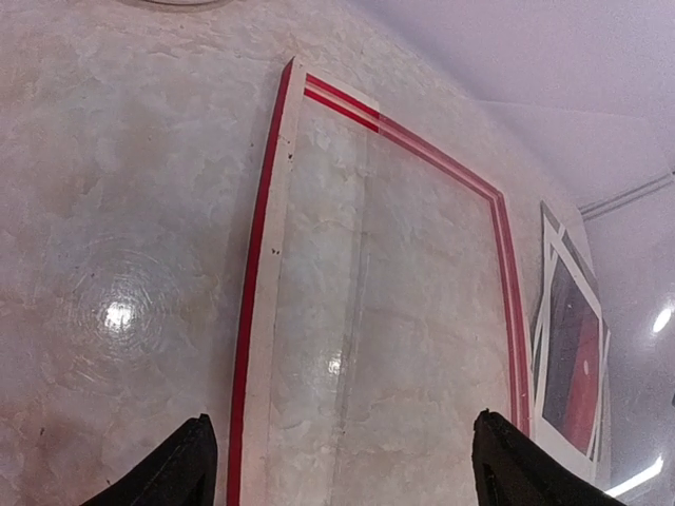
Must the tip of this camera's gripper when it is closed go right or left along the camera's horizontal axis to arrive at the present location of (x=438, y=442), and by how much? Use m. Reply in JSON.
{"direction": "right", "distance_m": 0.083}

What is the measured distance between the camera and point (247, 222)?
244mm

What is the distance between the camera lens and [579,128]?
608mm

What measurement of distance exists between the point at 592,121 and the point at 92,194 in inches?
31.15

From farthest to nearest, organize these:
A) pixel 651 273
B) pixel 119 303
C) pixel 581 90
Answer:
pixel 651 273 > pixel 581 90 > pixel 119 303

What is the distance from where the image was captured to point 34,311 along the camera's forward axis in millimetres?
147

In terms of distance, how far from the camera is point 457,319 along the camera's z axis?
34.5cm

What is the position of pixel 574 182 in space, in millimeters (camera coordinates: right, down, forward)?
(562, -169, 756)

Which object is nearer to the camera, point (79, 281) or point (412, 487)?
point (79, 281)

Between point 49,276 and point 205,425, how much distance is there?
0.461 ft

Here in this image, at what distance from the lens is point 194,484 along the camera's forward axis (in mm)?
79

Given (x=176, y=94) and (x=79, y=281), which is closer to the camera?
(x=79, y=281)

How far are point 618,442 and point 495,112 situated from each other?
0.756m

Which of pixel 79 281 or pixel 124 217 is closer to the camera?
pixel 79 281

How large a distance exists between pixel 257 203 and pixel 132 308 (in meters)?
0.109

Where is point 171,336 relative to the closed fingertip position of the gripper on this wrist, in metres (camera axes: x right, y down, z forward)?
(-0.094, -0.004, 0.096)

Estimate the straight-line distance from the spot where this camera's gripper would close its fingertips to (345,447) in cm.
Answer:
15.9

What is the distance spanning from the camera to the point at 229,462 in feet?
0.598

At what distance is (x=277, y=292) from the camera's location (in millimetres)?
241

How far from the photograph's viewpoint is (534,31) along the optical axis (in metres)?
0.450

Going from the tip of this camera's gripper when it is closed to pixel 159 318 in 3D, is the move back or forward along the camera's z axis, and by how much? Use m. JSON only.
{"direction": "forward", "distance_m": 0.095}

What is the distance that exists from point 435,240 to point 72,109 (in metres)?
0.332

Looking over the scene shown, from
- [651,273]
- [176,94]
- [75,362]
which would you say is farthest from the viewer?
[651,273]

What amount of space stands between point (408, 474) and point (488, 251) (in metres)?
0.276

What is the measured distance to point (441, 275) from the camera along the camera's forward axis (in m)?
0.350

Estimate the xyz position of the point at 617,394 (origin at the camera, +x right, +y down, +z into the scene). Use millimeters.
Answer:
(633, 320, 637)

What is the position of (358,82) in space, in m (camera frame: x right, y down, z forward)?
(0.021, -0.186, 0.376)
